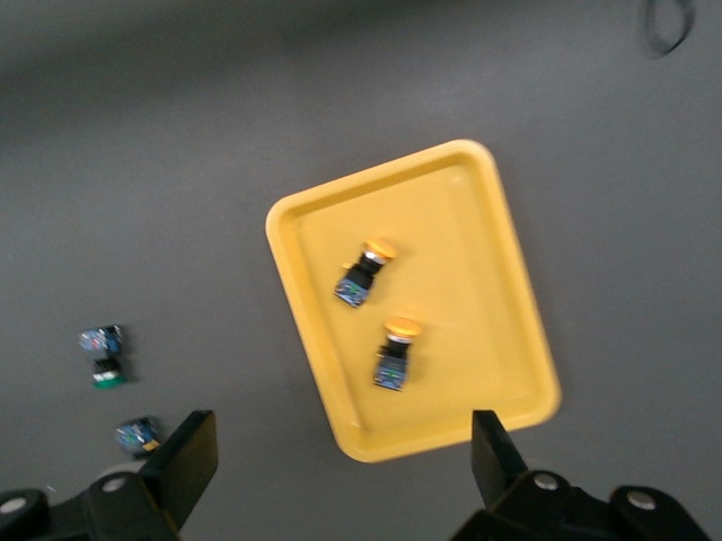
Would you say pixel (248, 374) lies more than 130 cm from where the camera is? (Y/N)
N
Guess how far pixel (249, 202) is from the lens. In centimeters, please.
The depth is 53.3 cm.
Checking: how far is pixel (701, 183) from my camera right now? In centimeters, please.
Looks like 46.8 cm.
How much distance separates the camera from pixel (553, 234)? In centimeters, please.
That's 49.4 cm.
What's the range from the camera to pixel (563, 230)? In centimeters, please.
49.2 cm or so.
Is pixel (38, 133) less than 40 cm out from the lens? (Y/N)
N
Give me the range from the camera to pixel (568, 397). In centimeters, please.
51.8 cm from the camera.
